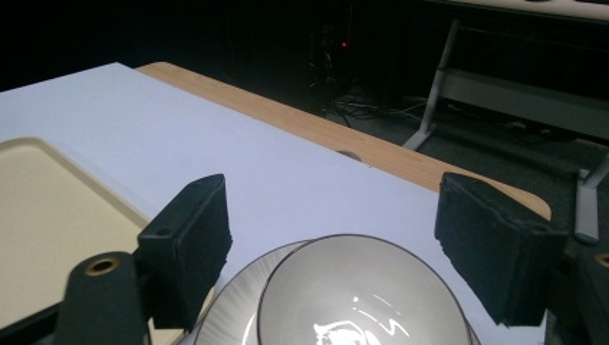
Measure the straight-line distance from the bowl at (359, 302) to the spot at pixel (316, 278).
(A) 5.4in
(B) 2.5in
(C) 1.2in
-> (C)
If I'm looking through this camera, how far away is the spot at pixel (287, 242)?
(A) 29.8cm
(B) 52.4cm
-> (A)
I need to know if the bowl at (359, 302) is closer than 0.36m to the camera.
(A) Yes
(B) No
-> (A)
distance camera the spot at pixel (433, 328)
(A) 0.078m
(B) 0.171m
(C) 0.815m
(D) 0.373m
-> (B)
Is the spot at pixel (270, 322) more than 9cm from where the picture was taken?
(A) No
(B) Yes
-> (B)
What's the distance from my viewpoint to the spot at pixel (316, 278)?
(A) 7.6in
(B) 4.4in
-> (A)
